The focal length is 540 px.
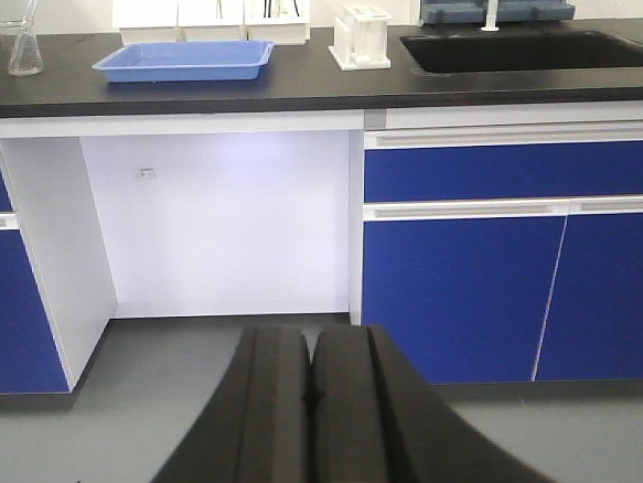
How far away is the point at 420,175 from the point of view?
1.010 metres

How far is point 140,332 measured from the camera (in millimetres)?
1575

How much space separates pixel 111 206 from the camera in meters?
1.427

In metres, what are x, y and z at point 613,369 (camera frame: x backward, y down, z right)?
(-1.238, 0.283, 0.643)

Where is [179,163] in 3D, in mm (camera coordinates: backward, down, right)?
(-1368, -197, -360)

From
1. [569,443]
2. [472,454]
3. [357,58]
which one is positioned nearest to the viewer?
[472,454]

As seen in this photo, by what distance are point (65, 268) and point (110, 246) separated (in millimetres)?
241

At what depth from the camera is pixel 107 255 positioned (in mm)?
1499

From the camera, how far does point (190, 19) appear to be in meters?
1.355

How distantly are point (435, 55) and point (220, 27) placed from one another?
1.787 feet

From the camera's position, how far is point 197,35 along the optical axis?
51.54 inches

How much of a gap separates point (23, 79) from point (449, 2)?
3.584 ft

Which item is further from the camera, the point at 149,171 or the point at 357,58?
the point at 149,171

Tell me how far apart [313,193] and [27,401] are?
2.872 feet

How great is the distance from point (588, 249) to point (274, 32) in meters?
0.851

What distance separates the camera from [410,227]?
3.484 ft

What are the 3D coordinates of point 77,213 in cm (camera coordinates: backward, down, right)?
(-131.8, -6.8, -59.1)

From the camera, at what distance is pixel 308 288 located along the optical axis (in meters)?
1.557

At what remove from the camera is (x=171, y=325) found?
1597mm

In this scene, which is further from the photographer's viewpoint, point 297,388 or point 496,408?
point 496,408

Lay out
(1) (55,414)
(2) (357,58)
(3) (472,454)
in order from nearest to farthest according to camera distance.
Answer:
(3) (472,454) → (2) (357,58) → (1) (55,414)

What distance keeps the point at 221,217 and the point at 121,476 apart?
0.639 m
